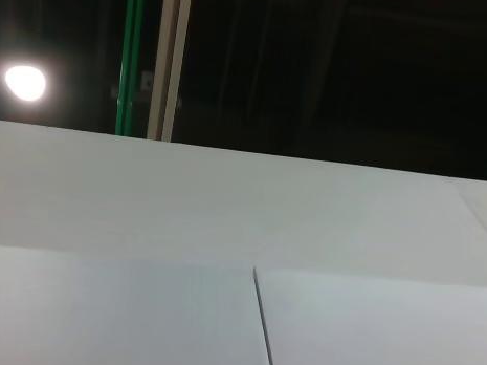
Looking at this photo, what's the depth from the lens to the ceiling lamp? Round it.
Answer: around 2.3 m
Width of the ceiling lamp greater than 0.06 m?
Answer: yes
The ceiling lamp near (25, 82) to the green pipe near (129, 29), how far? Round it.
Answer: around 0.4 m
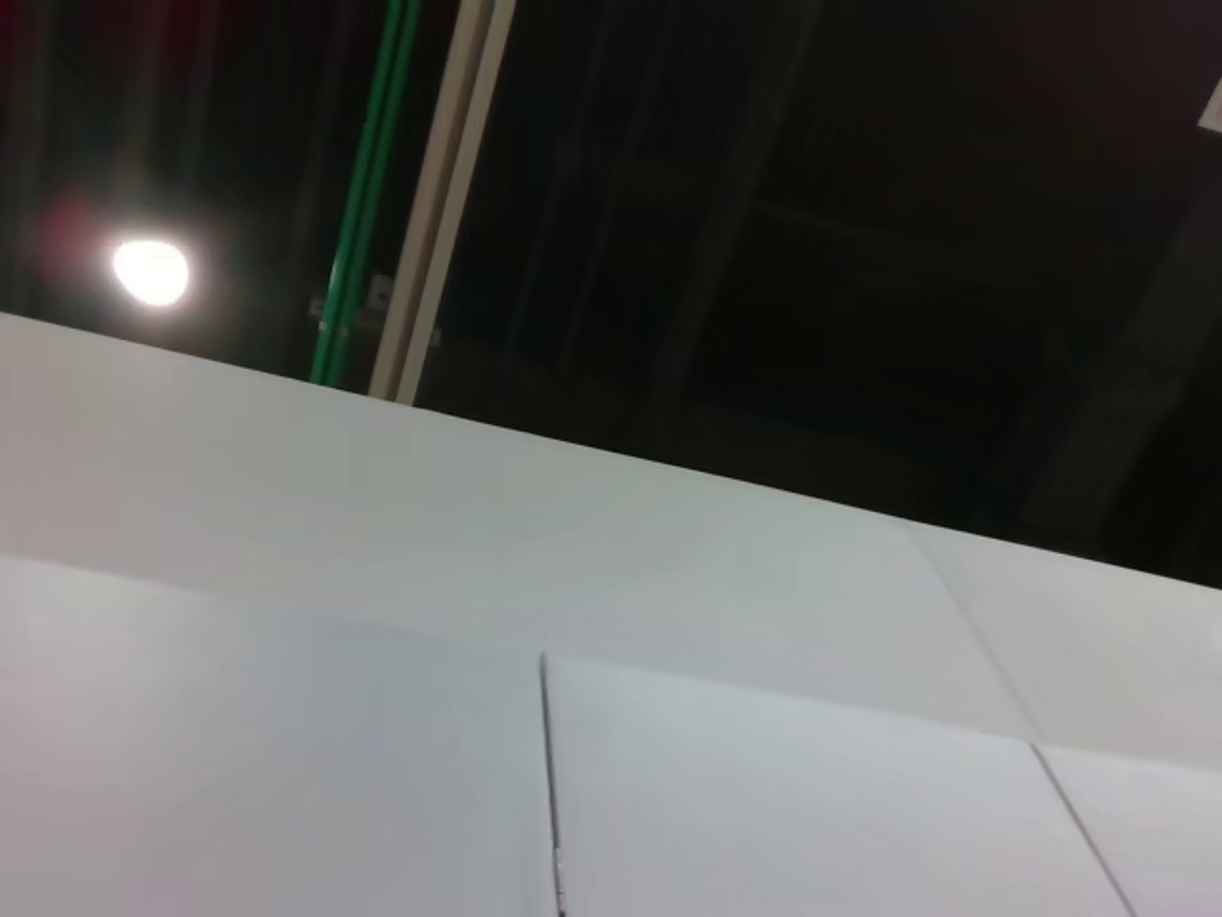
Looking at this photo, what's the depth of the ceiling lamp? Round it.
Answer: around 2.3 m
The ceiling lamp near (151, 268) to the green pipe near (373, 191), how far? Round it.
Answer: around 0.5 m
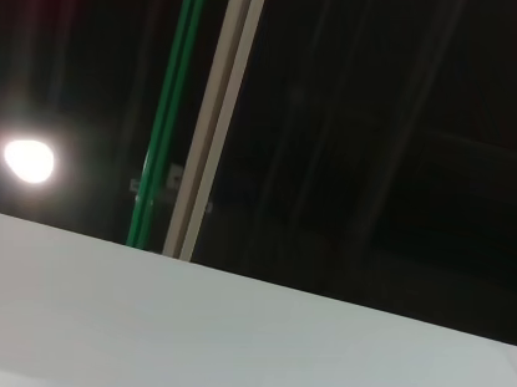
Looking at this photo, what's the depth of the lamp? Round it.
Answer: around 2.3 m
